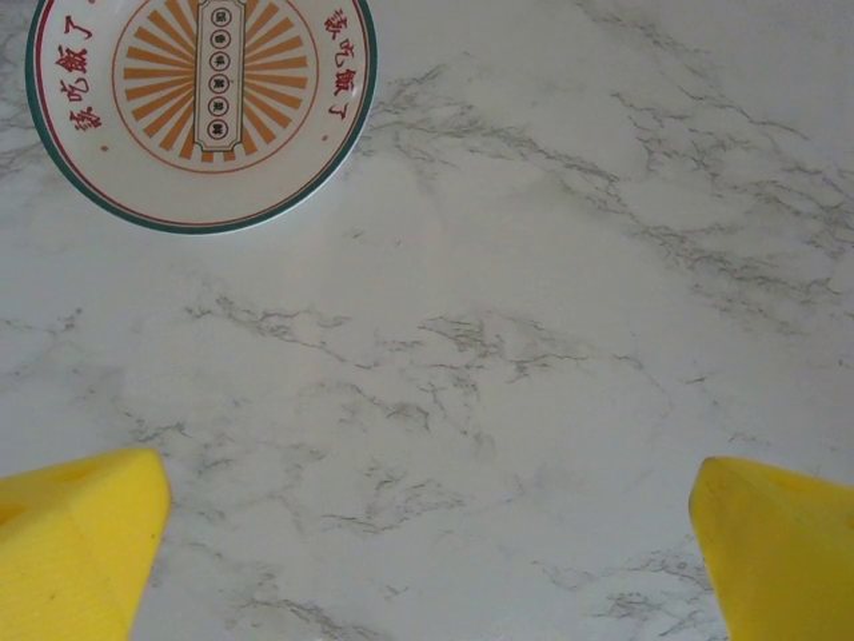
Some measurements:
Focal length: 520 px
| alignment offset from the gripper axis to the round plate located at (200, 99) | left: 0.14 meters, then up: 0.03 meters |
| estimated depth of the round plate | 0.32 meters |
